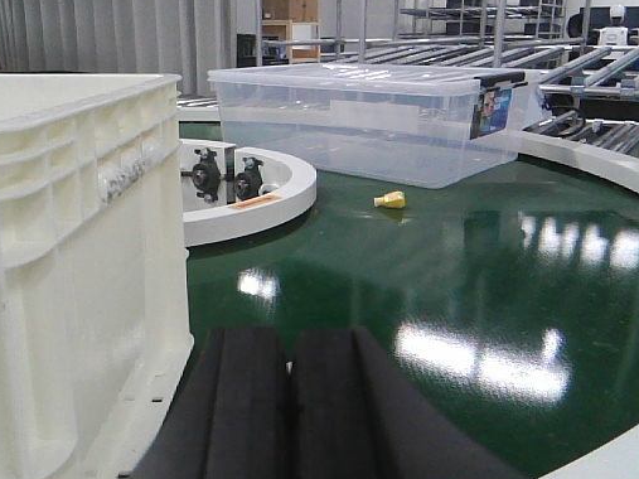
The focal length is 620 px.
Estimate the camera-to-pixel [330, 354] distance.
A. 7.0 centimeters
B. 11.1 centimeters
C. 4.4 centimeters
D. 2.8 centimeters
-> B
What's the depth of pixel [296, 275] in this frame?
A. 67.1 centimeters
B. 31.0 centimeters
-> A
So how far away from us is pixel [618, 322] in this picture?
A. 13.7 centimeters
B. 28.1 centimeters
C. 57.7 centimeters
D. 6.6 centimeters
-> C
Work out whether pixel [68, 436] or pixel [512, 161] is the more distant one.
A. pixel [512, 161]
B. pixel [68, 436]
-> A
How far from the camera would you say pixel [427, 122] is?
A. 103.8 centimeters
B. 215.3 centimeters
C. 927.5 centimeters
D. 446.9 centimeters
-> A
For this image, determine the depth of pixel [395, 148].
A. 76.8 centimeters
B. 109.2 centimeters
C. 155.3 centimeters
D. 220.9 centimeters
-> B
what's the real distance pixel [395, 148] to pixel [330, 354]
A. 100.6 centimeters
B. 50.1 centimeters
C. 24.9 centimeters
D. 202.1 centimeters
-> A
